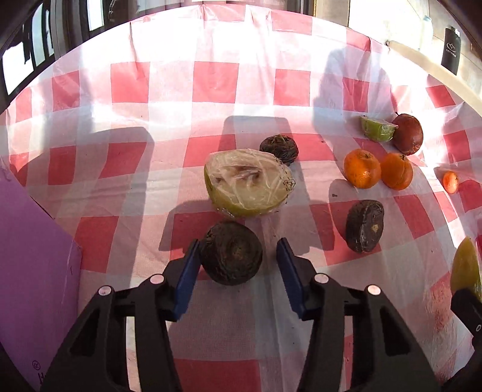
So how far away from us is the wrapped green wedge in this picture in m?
roughly 0.200m

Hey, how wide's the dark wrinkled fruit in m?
roughly 0.037m

